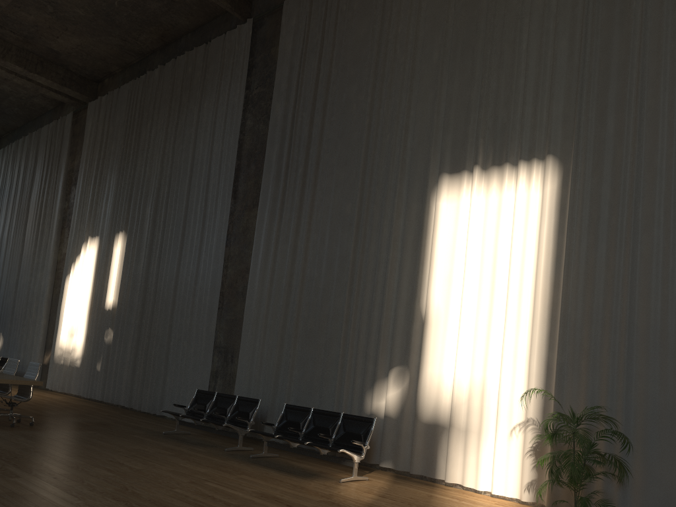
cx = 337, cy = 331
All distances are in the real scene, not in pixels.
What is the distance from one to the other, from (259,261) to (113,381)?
18.5 ft

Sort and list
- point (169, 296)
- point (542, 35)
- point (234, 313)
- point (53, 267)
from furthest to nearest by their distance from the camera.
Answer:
point (53, 267) > point (169, 296) > point (234, 313) > point (542, 35)

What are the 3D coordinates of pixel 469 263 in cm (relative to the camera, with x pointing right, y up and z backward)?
(181, 95, -798)

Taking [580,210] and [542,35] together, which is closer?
[580,210]

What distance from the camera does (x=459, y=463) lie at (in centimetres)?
779

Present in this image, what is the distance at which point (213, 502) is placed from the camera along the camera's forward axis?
5.59 meters

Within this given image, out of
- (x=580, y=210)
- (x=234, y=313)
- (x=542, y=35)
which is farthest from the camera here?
(x=234, y=313)

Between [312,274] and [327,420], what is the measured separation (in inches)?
113

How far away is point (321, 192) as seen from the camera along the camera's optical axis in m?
10.2

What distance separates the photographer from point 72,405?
1361 cm

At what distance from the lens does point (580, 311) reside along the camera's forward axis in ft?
22.8

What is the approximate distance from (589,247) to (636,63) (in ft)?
7.35

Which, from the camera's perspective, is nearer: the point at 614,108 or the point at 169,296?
the point at 614,108

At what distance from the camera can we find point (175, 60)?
47.0ft

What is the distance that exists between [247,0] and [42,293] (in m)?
10.7

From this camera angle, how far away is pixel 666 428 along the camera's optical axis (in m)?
6.20

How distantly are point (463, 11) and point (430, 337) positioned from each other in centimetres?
491

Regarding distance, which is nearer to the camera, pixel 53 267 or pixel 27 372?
pixel 27 372

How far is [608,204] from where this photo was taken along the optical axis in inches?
272

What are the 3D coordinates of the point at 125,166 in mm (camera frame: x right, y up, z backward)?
(-5646, 4400, -15385)

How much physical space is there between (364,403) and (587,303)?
357 cm

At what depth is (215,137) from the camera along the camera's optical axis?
12697 millimetres

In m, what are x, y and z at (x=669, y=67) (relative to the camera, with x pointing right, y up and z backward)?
(3.80, 3.03, -6.64)
